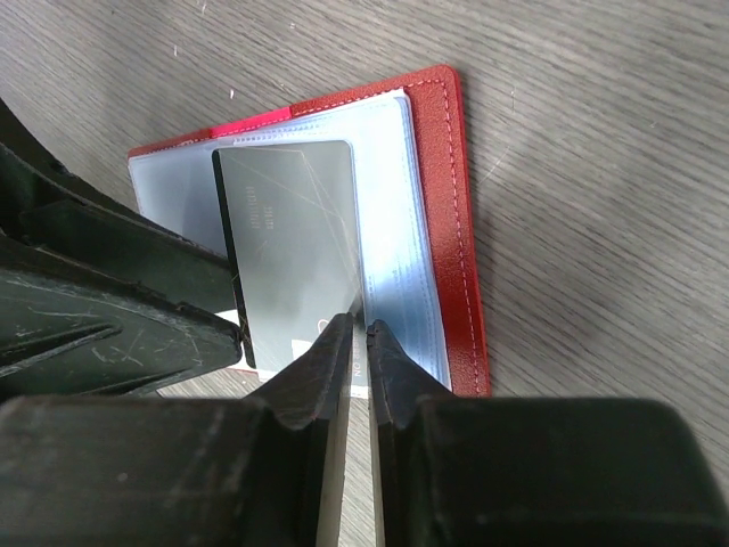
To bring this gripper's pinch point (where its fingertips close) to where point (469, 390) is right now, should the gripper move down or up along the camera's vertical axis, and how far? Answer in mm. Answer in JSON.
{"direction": "down", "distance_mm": 19}

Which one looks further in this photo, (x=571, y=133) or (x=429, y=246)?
(x=429, y=246)

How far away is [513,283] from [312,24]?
10.2 cm

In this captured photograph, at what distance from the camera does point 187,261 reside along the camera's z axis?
0.163 metres

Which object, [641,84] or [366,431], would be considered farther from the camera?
[366,431]

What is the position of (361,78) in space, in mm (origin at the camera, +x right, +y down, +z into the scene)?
(-1, -60, 137)

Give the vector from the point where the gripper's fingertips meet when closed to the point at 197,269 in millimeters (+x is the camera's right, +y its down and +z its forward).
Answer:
(-60, -19, 16)

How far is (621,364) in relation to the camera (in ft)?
0.389

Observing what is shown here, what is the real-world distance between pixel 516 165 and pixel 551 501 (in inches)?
4.10

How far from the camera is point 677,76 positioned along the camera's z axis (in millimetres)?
98

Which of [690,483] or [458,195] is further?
[458,195]

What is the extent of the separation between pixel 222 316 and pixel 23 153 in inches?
3.36

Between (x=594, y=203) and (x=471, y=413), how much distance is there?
0.097 meters

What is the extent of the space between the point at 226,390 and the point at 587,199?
177 mm

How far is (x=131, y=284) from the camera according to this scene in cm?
13.0

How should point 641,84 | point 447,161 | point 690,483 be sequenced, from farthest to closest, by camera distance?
1. point 447,161
2. point 641,84
3. point 690,483

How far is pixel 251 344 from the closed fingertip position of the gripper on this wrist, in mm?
50

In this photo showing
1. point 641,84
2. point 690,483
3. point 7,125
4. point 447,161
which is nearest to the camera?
point 690,483

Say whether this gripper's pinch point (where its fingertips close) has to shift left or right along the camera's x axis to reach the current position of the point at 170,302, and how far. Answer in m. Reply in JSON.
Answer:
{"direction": "left", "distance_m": 0.056}

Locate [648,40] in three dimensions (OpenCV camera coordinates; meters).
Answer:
(0.063, -0.052, 0.099)

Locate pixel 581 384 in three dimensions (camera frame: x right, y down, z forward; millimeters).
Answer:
(61, 32, 125)

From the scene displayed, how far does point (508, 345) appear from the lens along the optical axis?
0.134 m

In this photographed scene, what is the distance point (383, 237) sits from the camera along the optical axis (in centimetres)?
13.7

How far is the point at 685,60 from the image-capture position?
9.6cm

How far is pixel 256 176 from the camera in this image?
0.151 metres

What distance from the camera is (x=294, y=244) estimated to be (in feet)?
0.498
